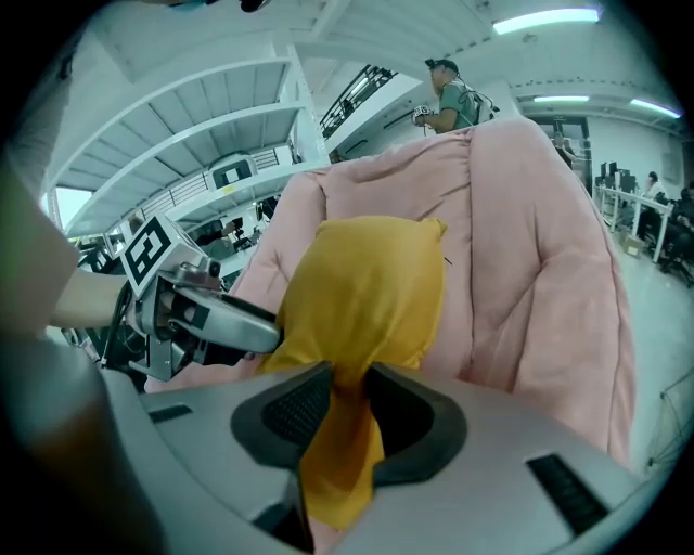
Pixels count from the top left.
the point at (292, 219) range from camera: 411 mm
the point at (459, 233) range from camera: 257 mm
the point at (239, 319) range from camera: 114 mm
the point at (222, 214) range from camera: 1137 mm
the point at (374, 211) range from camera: 346 mm
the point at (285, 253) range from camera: 398 mm
